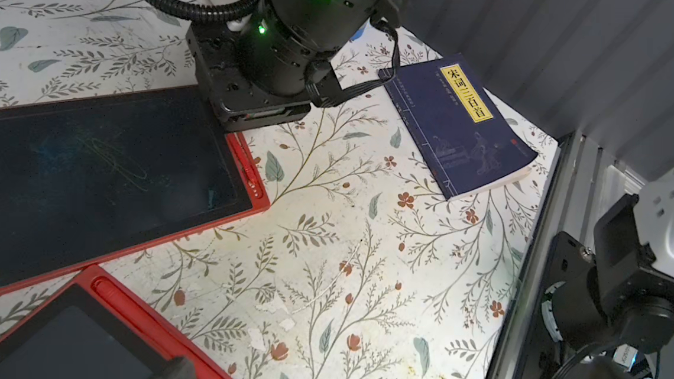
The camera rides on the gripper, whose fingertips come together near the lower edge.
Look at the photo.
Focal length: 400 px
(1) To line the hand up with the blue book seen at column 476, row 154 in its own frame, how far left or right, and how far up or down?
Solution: 10.5 cm to the right, then 13.0 cm down
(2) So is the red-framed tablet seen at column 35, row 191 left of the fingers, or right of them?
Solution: Left
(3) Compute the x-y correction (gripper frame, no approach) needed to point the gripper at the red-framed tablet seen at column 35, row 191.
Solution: 25.4 cm to the left, then 6.7 cm down
